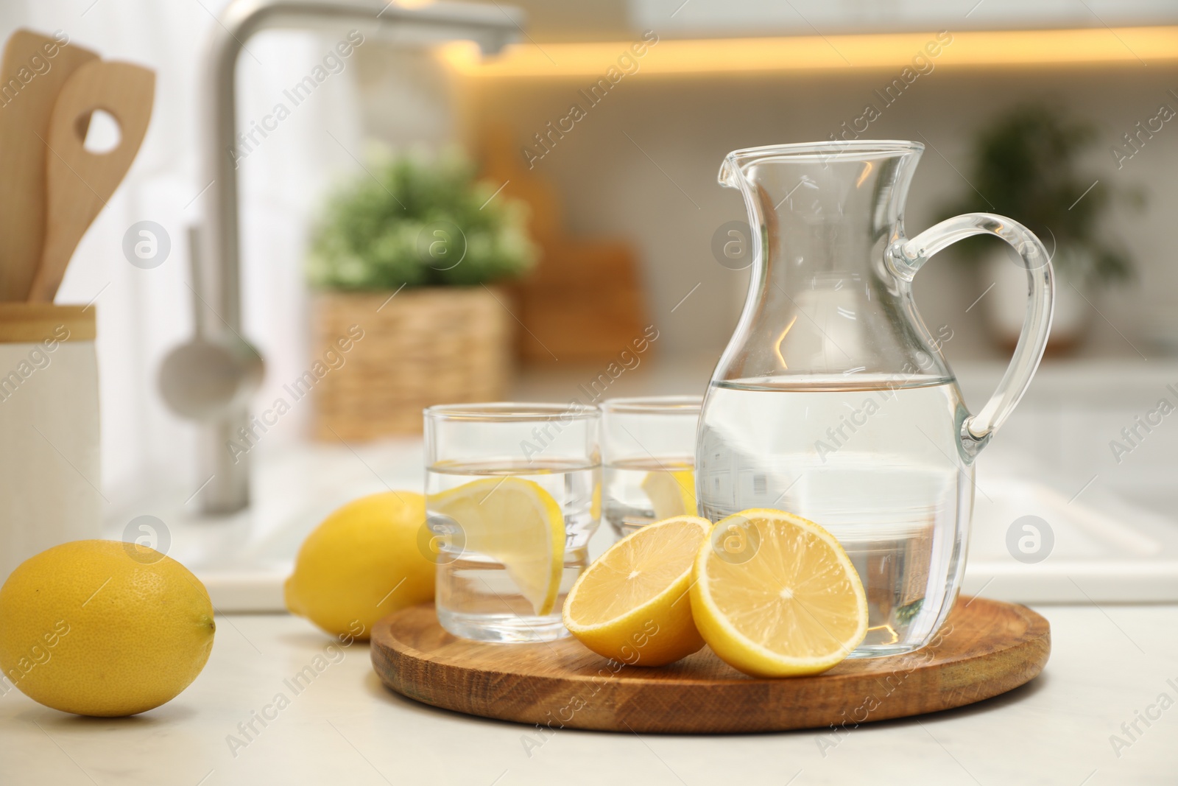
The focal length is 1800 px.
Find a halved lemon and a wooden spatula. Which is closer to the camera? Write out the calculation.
Halved lemon: pixel (777, 595), depth ≈ 69.3 cm
Wooden spatula: pixel (85, 166), depth ≈ 86.5 cm
Comparison: 69.3 < 86.5
Closer: halved lemon
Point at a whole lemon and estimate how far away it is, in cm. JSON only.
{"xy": [362, 565], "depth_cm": 81.8}
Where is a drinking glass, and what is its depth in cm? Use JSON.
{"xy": [506, 513], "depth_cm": 75.1}
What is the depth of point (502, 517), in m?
0.751
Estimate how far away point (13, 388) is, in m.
0.812
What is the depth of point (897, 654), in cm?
71.8
